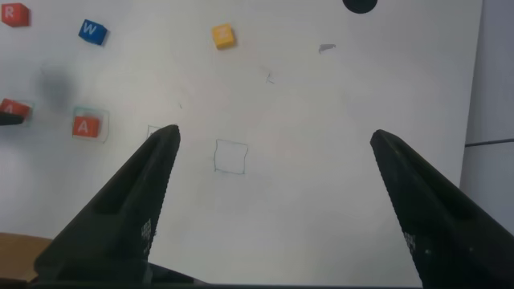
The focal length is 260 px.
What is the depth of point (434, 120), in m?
0.411
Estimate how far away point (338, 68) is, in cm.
41.7
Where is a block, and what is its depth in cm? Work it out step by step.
Position in the image: (93, 31)
Edge pixels: (89, 42), (96, 23)
Span in the image = sqrt((96 - 89)^2 + (42 - 23)^2) = 20 px
Physical span ≈ 3.1 cm
Depth = focal length * physical span / span in the image = 260 * 3.1 / 20 = 40.3 cm
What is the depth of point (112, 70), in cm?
41.7
